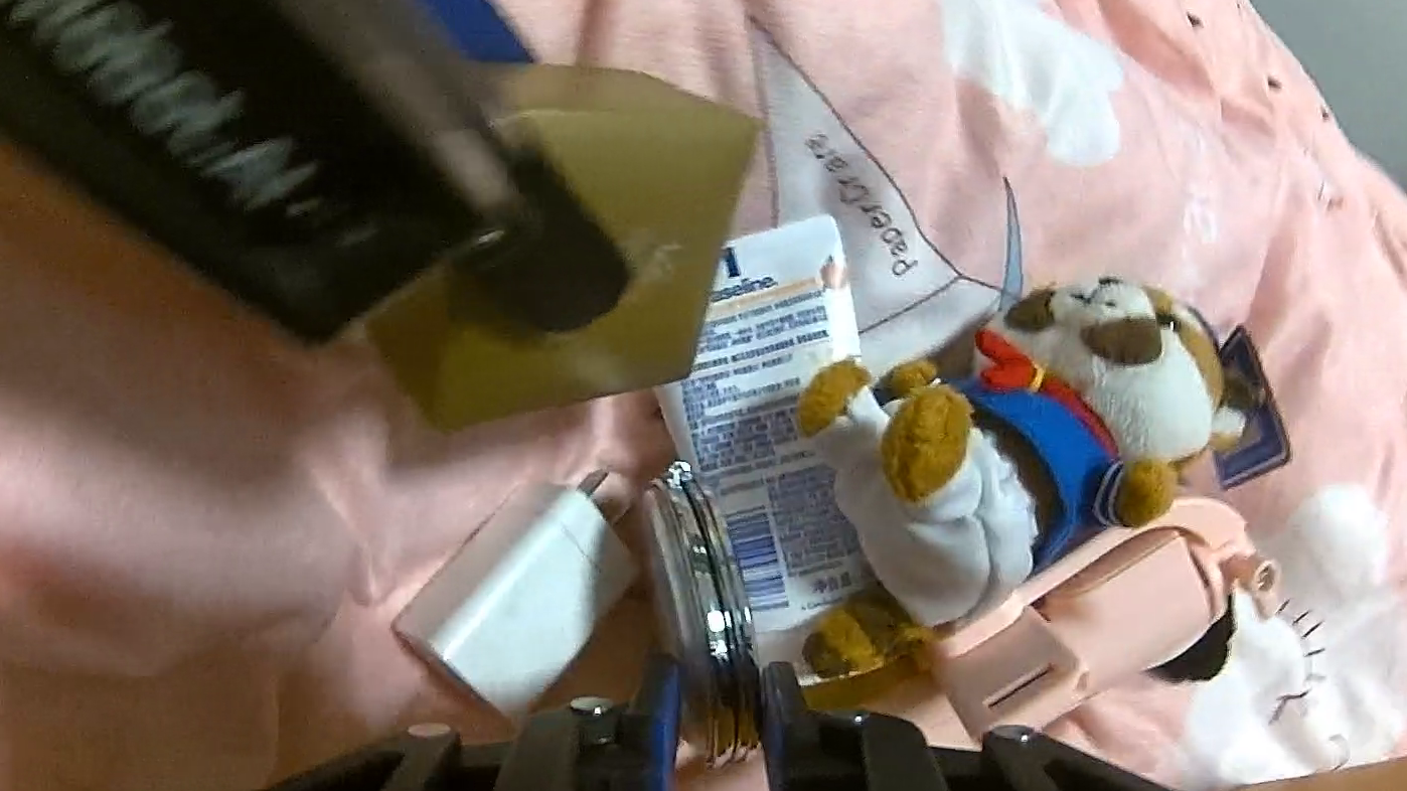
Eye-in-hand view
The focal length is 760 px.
from the camera's view, the white charger is, relative to the white tube, on the left.
The way the white charger must go, vertically in the frame, to land at the gold box at (x=665, y=187) is up.
In distance from the camera, the gold box at (x=665, y=187) compared with the white tube is closer.
the on-screen vertical direction for getting the white tube to the gold box at (x=665, y=187) is up
the location of the white charger at (x=526, y=604) relative to the round compact at (x=702, y=599), in camera left/right, up/down, forward/back: 4.4 cm left, 0.7 cm down and 3.9 cm forward
